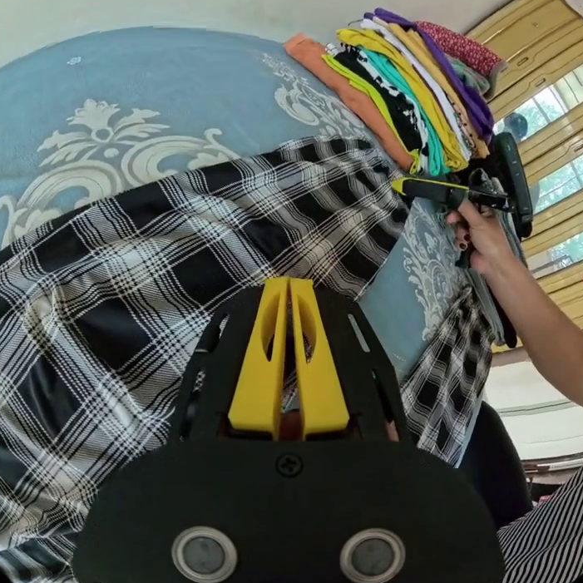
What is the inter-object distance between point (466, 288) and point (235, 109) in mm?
578

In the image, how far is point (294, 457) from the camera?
4.9 cm

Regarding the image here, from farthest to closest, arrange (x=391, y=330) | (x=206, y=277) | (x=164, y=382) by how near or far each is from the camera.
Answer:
(x=391, y=330) → (x=206, y=277) → (x=164, y=382)

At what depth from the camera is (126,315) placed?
14.8cm

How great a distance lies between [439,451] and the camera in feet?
0.867

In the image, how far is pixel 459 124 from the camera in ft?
1.140

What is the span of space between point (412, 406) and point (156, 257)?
0.344 meters

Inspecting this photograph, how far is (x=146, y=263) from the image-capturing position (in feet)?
0.553

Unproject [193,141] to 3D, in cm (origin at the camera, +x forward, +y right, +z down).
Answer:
(22.1, -11.2, -17.1)

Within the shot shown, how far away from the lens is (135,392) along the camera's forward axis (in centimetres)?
13.6

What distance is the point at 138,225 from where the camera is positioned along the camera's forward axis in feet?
0.553

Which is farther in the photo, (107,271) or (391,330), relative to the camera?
(391,330)

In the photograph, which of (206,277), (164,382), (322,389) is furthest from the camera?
(206,277)

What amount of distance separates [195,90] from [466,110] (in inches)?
20.94

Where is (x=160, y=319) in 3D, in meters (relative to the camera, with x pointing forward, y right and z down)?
(0.162, -0.100, 0.022)

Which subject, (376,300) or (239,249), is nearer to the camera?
(239,249)

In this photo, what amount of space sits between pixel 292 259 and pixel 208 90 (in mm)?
292

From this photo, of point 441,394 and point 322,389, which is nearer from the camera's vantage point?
point 322,389

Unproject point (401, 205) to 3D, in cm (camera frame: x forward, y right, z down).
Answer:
(39.3, 20.6, -15.9)

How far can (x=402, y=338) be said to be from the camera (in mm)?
302

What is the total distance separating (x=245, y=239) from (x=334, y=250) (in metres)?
0.109

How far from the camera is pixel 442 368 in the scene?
312 millimetres

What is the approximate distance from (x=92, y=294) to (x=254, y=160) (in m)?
0.217
